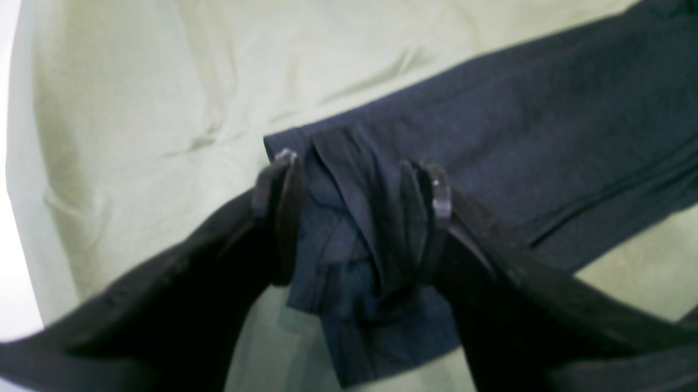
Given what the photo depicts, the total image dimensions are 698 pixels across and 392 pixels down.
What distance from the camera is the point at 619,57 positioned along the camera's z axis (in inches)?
7.47

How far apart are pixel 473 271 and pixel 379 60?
0.165m

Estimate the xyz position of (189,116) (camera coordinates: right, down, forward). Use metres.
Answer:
(-0.109, -0.055, 0.194)

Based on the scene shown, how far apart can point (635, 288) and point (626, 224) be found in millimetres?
39

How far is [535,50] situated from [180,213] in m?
0.253

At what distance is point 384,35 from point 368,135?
0.240 ft

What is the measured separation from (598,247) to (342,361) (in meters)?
0.168

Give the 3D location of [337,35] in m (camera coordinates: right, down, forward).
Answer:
(-0.011, -0.110, 0.198)

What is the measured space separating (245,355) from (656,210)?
0.876 ft

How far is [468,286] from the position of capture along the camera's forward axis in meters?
0.075

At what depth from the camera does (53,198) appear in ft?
0.622

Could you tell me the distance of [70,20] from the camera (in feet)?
0.673

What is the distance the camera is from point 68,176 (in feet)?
0.627

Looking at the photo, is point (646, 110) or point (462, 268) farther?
point (646, 110)

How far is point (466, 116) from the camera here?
186 mm

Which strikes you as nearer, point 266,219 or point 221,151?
point 266,219

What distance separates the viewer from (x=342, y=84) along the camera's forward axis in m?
0.194

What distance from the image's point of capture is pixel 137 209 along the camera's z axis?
188 mm

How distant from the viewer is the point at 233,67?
0.197m

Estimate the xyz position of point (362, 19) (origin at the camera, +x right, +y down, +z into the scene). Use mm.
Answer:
(5, -121, 199)
